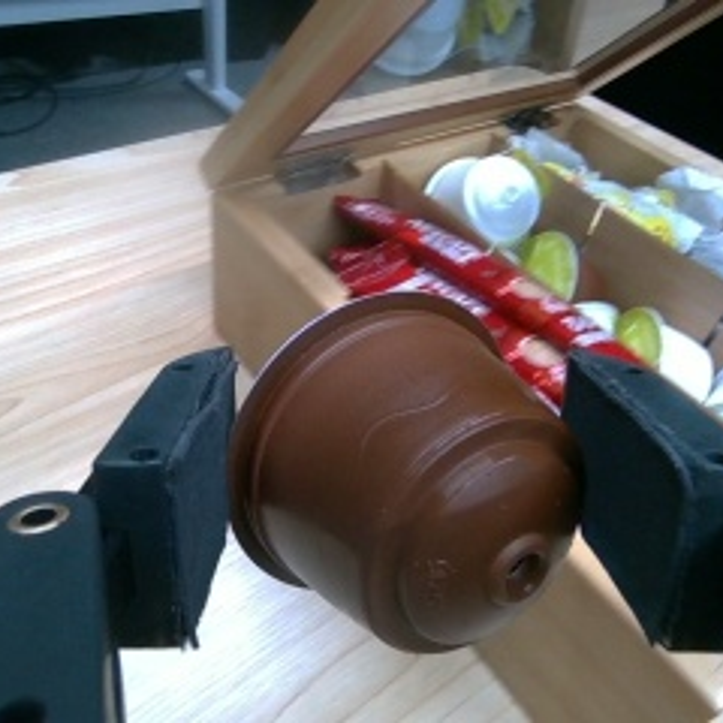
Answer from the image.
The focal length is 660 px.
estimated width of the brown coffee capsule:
4.1 centimeters
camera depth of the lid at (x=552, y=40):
29.2 centimeters
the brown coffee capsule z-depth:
6.9 centimeters
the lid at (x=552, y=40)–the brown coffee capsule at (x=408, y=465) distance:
28.6 centimeters
